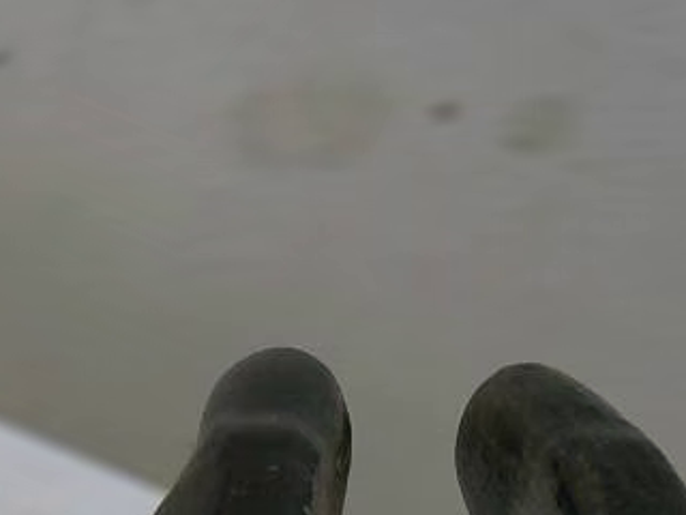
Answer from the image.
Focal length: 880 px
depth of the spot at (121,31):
42.7cm
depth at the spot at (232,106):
41.4cm
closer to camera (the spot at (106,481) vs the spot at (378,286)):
the spot at (106,481)
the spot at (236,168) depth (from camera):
42.2cm
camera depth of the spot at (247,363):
9.5cm
